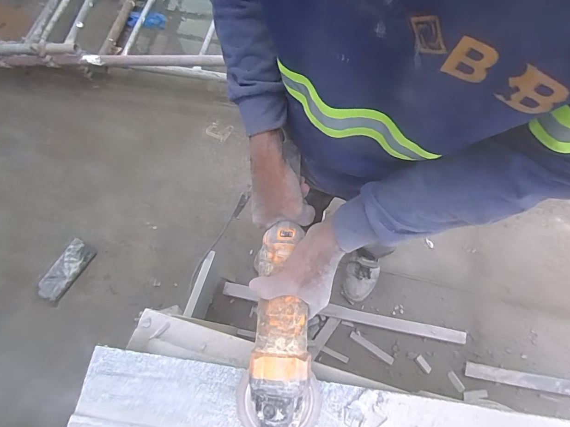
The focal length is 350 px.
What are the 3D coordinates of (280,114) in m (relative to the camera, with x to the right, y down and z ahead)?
(-0.006, -0.123, 0.426)

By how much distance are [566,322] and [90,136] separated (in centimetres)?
197.8

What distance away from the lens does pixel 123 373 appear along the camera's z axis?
517 mm

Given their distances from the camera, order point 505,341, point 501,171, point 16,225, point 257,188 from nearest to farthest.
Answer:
point 501,171, point 257,188, point 505,341, point 16,225

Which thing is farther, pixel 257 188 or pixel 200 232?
pixel 200 232

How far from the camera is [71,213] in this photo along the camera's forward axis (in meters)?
1.416

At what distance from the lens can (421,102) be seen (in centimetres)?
25.9

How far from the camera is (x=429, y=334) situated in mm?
1222

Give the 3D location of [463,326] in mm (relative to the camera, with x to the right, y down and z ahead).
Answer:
(617, 383, 1236)

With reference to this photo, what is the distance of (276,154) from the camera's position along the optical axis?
421 millimetres

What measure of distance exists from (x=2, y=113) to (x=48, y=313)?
0.940 meters

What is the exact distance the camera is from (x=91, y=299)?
1.321 meters

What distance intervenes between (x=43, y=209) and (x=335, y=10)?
5.058ft

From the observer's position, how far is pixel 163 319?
1.878 ft

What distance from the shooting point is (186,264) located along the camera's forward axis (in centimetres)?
135.7

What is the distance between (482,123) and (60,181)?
1601 mm

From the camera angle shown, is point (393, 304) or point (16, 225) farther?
point (16, 225)

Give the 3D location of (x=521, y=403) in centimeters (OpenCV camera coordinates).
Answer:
(75.7, 60.2, 116.1)

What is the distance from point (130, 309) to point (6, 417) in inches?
21.76

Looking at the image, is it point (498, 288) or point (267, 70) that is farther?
point (498, 288)

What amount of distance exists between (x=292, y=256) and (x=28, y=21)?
2.201m

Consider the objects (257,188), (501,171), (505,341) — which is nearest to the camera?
(501,171)

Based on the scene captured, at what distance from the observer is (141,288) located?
4.359ft
